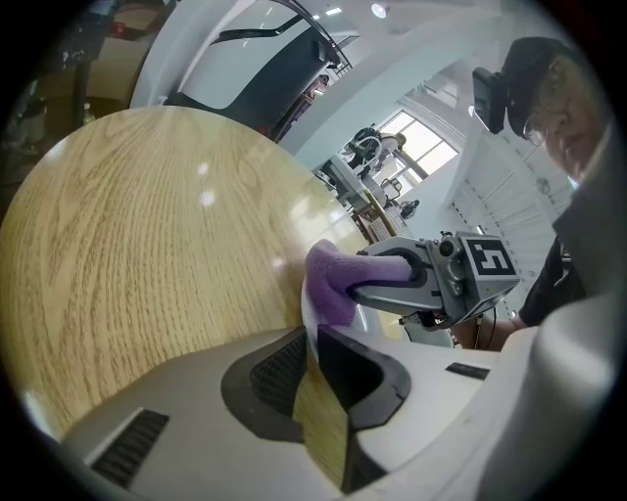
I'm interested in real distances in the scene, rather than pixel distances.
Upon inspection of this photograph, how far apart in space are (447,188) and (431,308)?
570.4 centimetres

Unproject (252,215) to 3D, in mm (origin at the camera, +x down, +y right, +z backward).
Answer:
(-36, -64, -141)

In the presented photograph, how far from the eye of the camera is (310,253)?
144mm

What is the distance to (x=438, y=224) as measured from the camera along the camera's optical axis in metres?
3.788

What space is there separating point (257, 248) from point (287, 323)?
0.234ft

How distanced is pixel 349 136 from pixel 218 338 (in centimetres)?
95.1

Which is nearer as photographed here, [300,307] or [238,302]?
[238,302]

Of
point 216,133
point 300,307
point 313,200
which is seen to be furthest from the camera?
point 313,200

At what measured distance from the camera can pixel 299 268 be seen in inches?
5.96

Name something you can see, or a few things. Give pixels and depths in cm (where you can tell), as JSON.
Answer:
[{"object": "round wooden table", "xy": [147, 245]}, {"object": "purple cloth", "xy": [333, 278], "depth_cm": 13.0}, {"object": "white plate", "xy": [377, 324]}]

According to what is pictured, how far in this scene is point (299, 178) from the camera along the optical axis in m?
0.314

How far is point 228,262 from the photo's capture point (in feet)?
0.321

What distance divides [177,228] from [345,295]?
145 mm

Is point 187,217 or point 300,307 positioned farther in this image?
point 300,307

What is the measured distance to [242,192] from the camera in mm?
148

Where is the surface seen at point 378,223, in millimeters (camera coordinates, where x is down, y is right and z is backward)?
(-187, 425, -932)

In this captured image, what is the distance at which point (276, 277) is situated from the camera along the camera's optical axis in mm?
124

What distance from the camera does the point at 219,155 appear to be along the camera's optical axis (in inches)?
5.86
